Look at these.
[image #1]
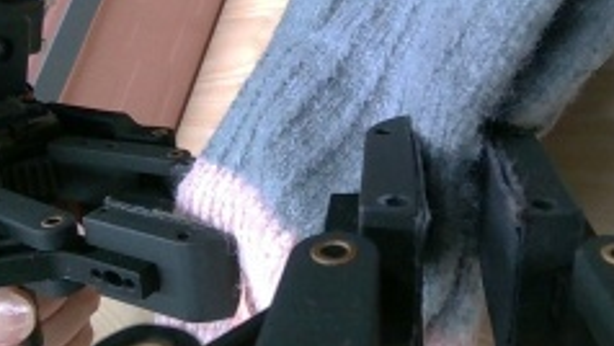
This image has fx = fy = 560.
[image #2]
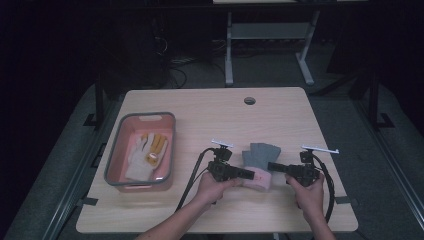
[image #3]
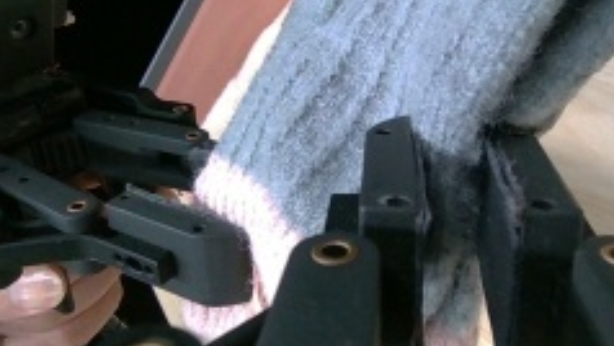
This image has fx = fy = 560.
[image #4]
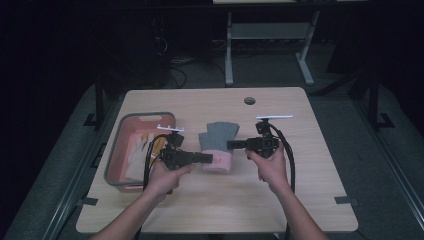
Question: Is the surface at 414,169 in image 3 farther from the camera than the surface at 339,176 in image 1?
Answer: Nope

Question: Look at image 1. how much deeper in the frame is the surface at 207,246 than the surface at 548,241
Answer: Roughly 7.1 cm

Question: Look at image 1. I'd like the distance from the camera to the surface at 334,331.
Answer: Roughly 5.7 cm

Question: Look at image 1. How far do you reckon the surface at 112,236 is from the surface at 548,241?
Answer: Roughly 11.1 cm

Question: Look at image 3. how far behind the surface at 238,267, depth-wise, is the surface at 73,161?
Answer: Roughly 5.7 cm

